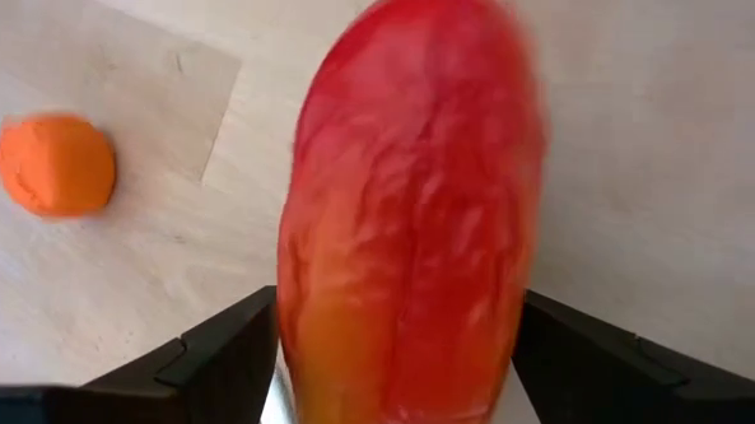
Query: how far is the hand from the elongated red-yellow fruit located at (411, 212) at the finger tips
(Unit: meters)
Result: 0.05
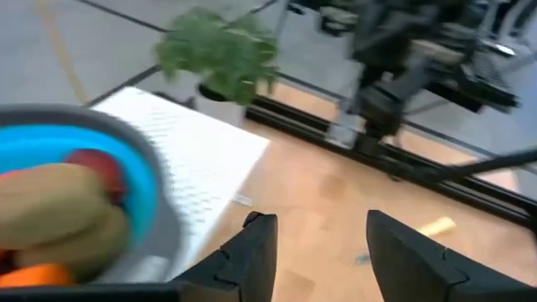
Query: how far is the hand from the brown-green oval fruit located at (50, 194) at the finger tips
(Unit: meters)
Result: 0.17
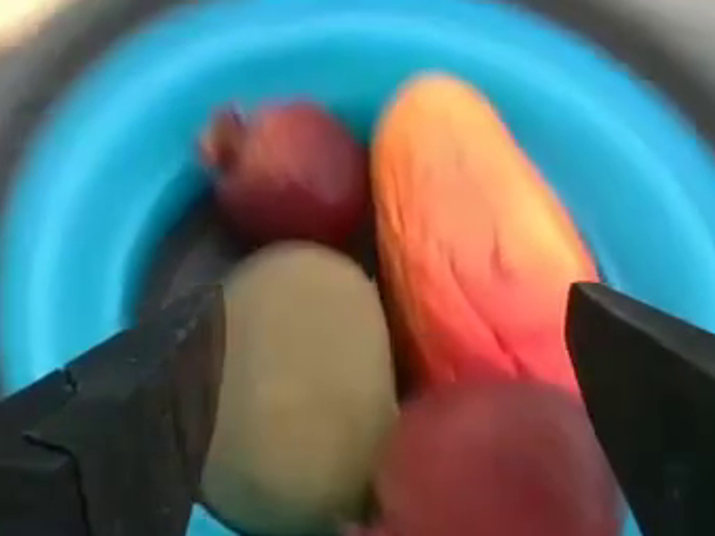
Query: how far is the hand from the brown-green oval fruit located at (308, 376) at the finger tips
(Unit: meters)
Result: 0.05
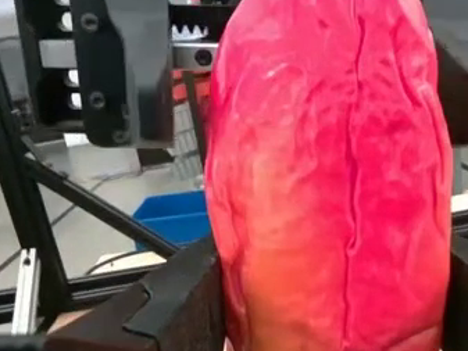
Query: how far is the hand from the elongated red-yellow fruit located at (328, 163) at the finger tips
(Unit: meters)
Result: 0.04
